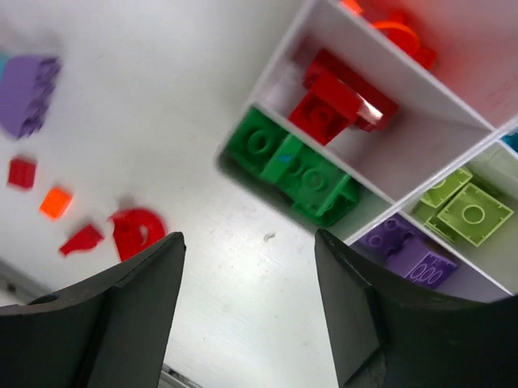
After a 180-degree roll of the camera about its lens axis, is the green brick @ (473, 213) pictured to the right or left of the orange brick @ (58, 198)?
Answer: left
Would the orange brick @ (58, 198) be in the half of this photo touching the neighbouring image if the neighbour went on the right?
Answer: no
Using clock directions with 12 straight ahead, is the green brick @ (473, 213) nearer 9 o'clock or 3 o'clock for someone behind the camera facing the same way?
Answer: 3 o'clock
